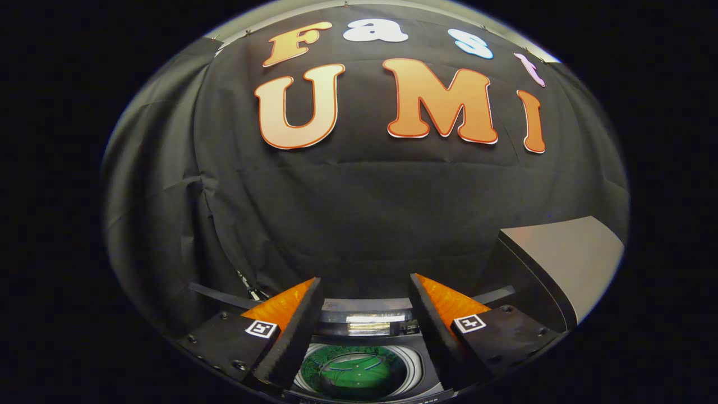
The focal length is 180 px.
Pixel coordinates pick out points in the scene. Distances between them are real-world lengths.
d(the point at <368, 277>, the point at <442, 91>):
31 in
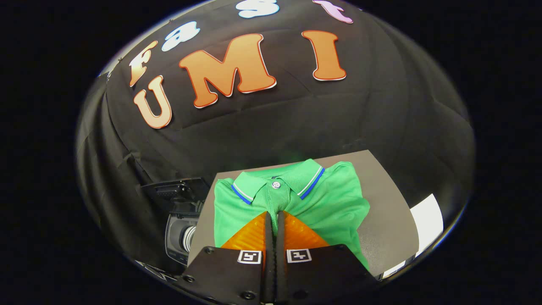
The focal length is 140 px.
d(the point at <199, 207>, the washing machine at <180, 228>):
10 in
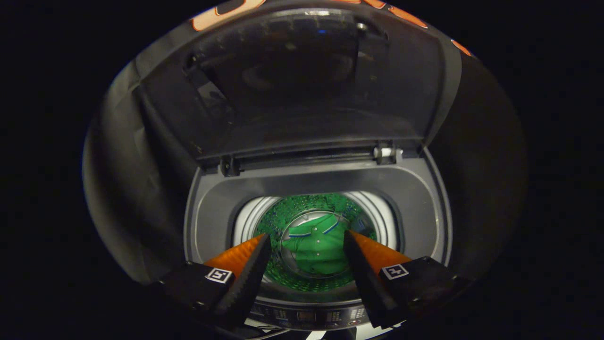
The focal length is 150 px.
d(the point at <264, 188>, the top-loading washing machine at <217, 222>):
4 in
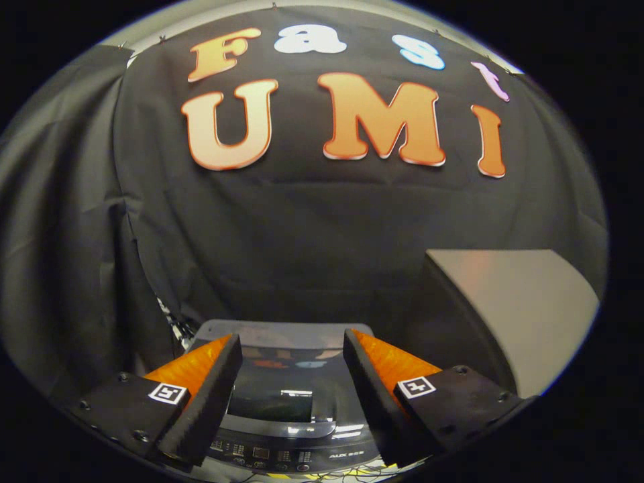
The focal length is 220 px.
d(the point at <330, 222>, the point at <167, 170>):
23 in
